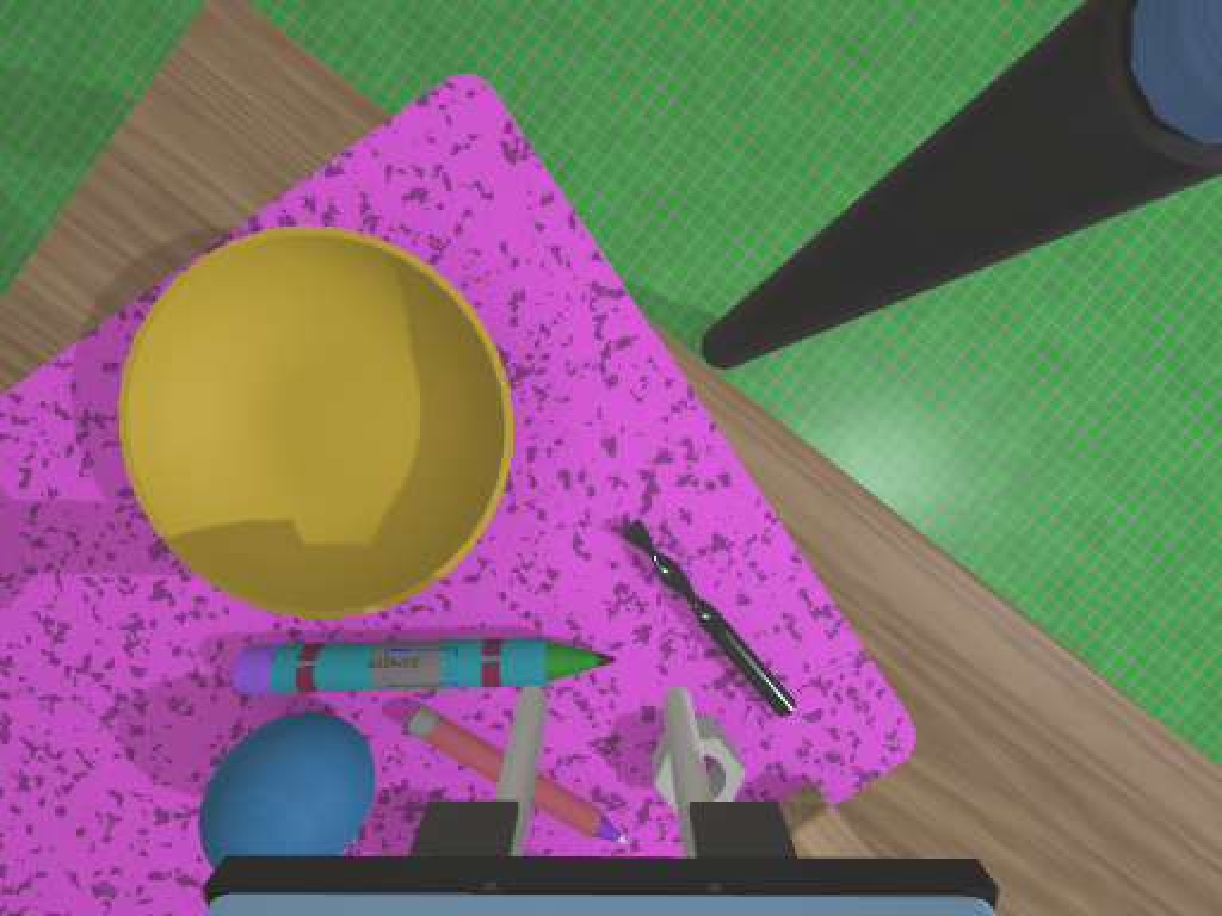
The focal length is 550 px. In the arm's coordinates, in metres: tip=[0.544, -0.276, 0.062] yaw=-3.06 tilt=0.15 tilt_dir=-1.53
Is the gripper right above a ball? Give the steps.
Ball: at (289, 790)
Spot straight below the gripper: (604, 593)
Error right in the image ≈ -0.106 m
Error up in the image ≈ -0.052 m
Image right, in the arm's axes = (cos(yaw), sin(yaw)) = (cos(-3.06), sin(-3.06)) = (-0.997, -0.082)
Image up, in the arm's axes = (-sin(yaw), cos(yaw)) = (0.082, -0.997)
Move = error right × image right + error up × image up = -0.106 × (-0.997, -0.082) + (-0.052) × (0.082, -0.997) = (0.101, 0.061) m
Target = tip + move = (0.544, -0.276) + (0.101, 0.061) = (0.645, -0.215) m
Length of the move = √(0.101² + 0.061²) = 0.118 m
Lined up (within 0.02 m)? 0.118 ≥ 0.02, so no
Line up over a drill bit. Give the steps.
Drill bit: at (714, 623)
Spot straight below the gripper: (604, 593)
Error right in the image ≈ 0.045 m
Error up in the image ≈ -0.010 m
Image right, in the arm's axes = (cos(yaw), sin(yaw)) = (cos(-3.06), sin(-3.06)) = (-0.997, -0.082)
Image up, in the arm's axes = (-sin(yaw), cos(yaw)) = (0.082, -0.997)
Move = error right × image right + error up × image up = 0.045 × (-0.997, -0.082) + (-0.010) × (0.082, -0.997) = (-0.046, 0.006) m
Target = tip + move = (0.544, -0.276) + (-0.046, 0.006) = (0.498, -0.270) m
Length of the move = √((-0.046)² + 0.006²) = 0.046 m
Lined up already (within 0.02 m)? 0.046 ≥ 0.02, so no
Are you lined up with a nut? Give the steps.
Nut: at (712, 745)
Spot straight below the gripper: (604, 593)
Error right in the image ≈ 0.044 m
Error up in the image ≈ -0.056 m
Image right, in the arm's axes = (cos(yaw), sin(yaw)) = (cos(-3.06), sin(-3.06)) = (-0.997, -0.082)
Image up, in the arm's axes = (-sin(yaw), cos(yaw)) = (0.082, -0.997)
Move = error right × image right + error up × image up = 0.044 × (-0.997, -0.082) + (-0.056) × (0.082, -0.997) = (-0.048, 0.052) m
Target = tip + move = (0.544, -0.276) + (-0.048, 0.052) = (0.496, -0.224) m
Length of the move = √((-0.048)² + 0.052²) = 0.071 m
Lined up (within 0.02 m)? 0.071 ≥ 0.02, so no
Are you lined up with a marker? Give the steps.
Marker: at (409, 664)
Spot straight below the gripper: (604, 593)
Error right in the image ≈ -0.076 m
Error up in the image ≈ -0.022 m
Image right, in the arm's axes = (cos(yaw), sin(yaw)) = (cos(-3.06), sin(-3.06)) = (-0.997, -0.082)
Image up, in the arm's axes = (-sin(yaw), cos(yaw)) = (0.082, -0.997)
Move = error right × image right + error up × image up = -0.076 × (-0.997, -0.082) + (-0.022) × (0.082, -0.997) = (0.074, 0.028) m
Target = tip + move = (0.544, -0.276) + (0.074, 0.028) = (0.618, -0.248) m
Length of the move = √(0.074² + 0.028²) = 0.079 m
Lined up (within 0.02 m)? 0.079 ≥ 0.02, so no
